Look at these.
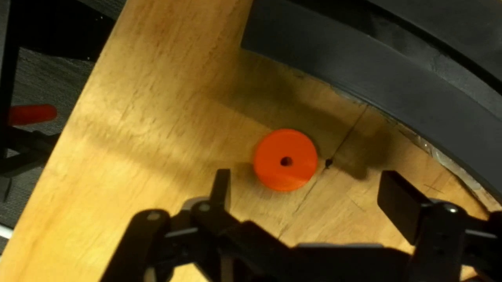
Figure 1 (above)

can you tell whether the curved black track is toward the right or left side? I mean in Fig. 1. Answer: Right.
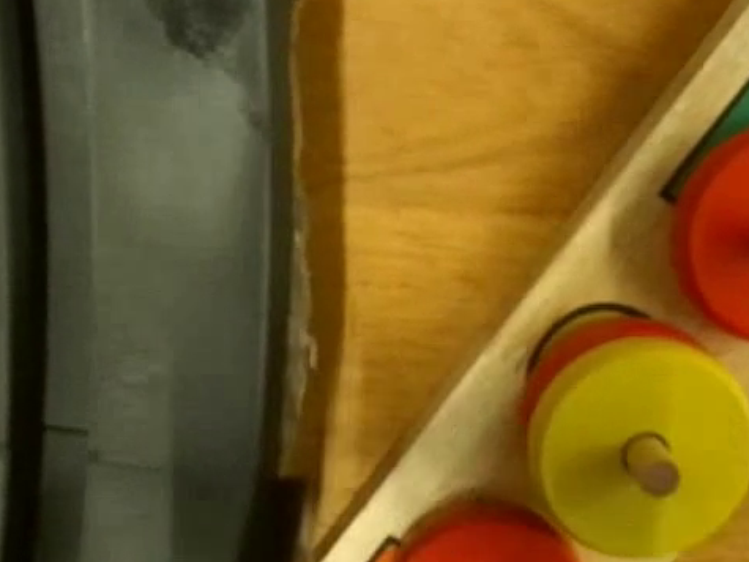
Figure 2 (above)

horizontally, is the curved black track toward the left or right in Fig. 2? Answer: Left.
